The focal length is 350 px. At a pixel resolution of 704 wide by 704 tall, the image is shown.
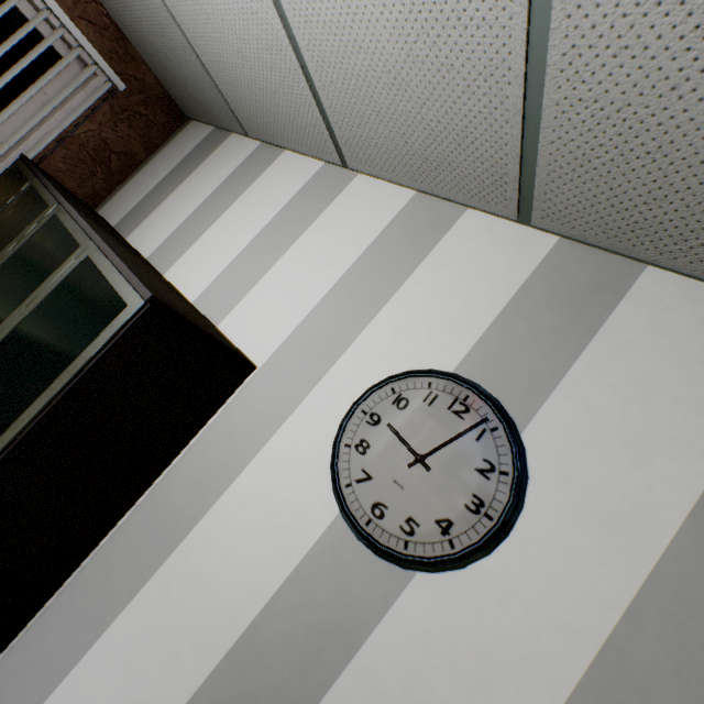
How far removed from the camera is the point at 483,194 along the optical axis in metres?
1.35

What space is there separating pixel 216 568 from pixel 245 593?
0.48 ft

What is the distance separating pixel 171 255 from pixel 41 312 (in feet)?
3.31

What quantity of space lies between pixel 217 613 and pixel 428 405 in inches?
37.3

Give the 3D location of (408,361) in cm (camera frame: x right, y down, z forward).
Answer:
(21, 3, 128)

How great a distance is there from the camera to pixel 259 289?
1.73 m

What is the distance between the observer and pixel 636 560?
2.75 ft

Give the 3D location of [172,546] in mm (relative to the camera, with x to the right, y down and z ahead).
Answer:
(-658, 710, 1288)

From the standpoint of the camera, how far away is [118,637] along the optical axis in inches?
47.6

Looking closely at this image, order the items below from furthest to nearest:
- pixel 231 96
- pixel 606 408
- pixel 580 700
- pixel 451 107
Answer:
pixel 231 96
pixel 451 107
pixel 606 408
pixel 580 700

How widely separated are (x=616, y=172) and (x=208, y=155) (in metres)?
2.56

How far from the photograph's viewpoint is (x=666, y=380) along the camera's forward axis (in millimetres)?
975

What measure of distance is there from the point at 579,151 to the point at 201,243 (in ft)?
6.17

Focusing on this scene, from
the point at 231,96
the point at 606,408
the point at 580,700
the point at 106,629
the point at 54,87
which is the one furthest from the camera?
the point at 54,87

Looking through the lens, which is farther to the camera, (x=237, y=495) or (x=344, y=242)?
(x=344, y=242)

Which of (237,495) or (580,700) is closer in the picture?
(580,700)

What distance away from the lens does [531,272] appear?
126 centimetres

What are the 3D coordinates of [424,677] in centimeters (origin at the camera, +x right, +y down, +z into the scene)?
(18, 81, 88)

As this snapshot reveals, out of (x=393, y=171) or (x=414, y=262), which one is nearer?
(x=414, y=262)

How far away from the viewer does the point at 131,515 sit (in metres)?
1.41

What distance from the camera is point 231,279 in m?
1.84

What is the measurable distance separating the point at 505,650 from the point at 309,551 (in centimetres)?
57

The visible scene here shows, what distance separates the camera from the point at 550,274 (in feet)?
4.03
